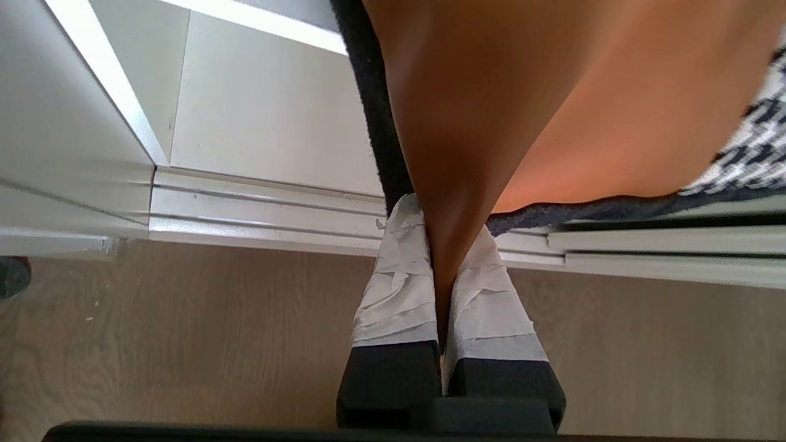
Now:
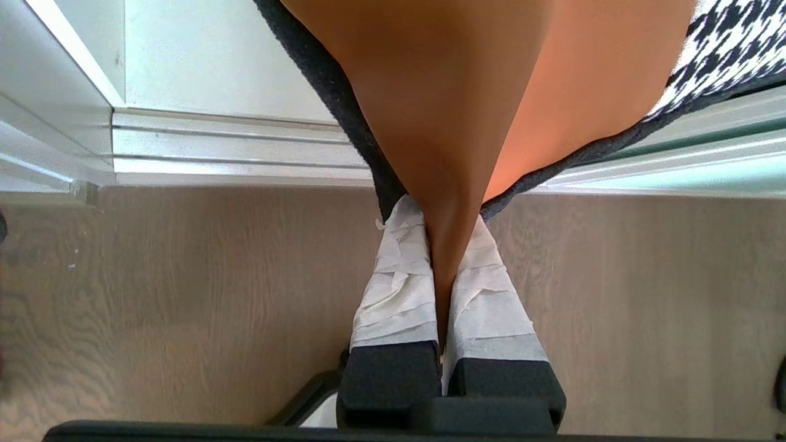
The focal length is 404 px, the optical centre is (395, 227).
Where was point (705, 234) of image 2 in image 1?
[713, 318]
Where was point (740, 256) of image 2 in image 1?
[747, 342]
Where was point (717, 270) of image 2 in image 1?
[724, 355]
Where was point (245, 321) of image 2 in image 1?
[256, 385]
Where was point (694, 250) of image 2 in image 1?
[702, 334]
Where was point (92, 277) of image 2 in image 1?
[107, 331]
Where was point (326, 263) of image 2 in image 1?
[344, 330]
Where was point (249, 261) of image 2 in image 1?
[266, 324]
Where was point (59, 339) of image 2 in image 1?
[63, 395]
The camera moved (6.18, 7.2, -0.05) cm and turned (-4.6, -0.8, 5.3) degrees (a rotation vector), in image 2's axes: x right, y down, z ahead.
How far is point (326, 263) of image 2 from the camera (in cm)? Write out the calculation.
Match in image 1: (344, 330)
Lens distortion: small
Corrected for the turn = (344, 330) rotated by (4.6, 0.8, -5.3) degrees = (359, 300)
Parallax in y = 300 − 263 = 37 px
Pixels from centre = 300 − 227 = 73 px
Depth = (focal length × move down − pixels from centre × move ahead) ÷ parallax = (404 × 7.2 − 73 × (-0.05)) ÷ 37 = (2908.8 − (-3.65)) ÷ 37 = 2912.45 ÷ 37 = 78.7 cm
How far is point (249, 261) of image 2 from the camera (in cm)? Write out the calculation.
Match in image 1: (266, 324)
Lens distortion: small
Corrected for the turn = (266, 324) rotated by (4.6, 0.8, -5.3) degrees = (282, 301)
Parallax in y = 301 − 261 = 40 px
Pixels from centre = 301 − 227 = 74 px
Depth = (focal length × move down − pixels from centre × move ahead) ÷ parallax = (404 × 7.2 − 74 × (-0.05)) ÷ 40 = (2908.8 − (-3.7)) ÷ 40 = 2912.5 ÷ 40 = 72.8 cm
